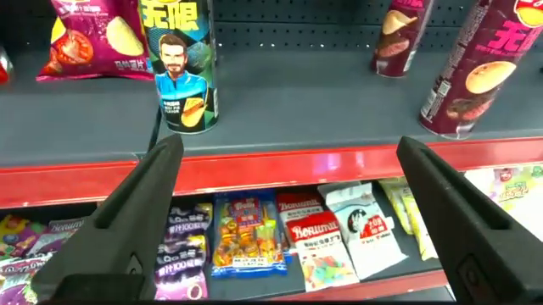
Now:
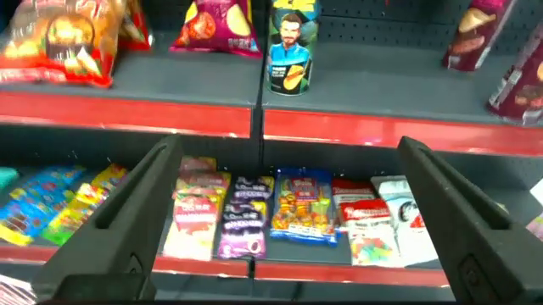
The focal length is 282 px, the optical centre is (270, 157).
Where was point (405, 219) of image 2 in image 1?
[355, 230]
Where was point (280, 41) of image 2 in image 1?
[164, 69]
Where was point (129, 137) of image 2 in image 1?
hidden
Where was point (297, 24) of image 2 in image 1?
[180, 48]
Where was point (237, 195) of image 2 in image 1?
[171, 231]
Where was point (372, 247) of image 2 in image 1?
[325, 267]
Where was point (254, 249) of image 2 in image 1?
[194, 295]
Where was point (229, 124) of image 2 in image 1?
[108, 184]
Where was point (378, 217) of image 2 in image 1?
[328, 232]
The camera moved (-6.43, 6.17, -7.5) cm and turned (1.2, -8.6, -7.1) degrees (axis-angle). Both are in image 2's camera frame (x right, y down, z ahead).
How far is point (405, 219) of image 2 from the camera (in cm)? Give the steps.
Match in image 1: (355, 230)
Lens distortion: small
Without the rotation = (355, 230) rotated by (-1.2, 8.6, 7.1) degrees = (393, 254)
Shift in y = 254 - 219 = 35 px
Pixels from centre = 254 - 157 = 97 px
Depth = (focal length · move down - pixels from centre · move ahead) / shift = (282 · 6.17 - 97 · (-7.5)) / 35 = (1739.94 - (-727.5)) / 35 = 2467.44 / 35 = 70.5 cm
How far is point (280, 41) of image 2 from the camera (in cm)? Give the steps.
Match in image 1: (164, 69)
Lens distortion: small
Without the rotation = (164, 69) rotated by (-1.2, 8.6, 7.1) degrees = (221, 70)
Shift in x = 221 - 280 = -59 px
Pixels from centre = 221 - 270 = -49 px
Depth = (focal length · move right - pixels from centre · move ahead) / shift = (282 · (-6.43) - (-49) · (-7.5)) / (-59) = (-1813.26 - 367.5) / (-59) = -2180.76 / (-59) = 37.0 cm
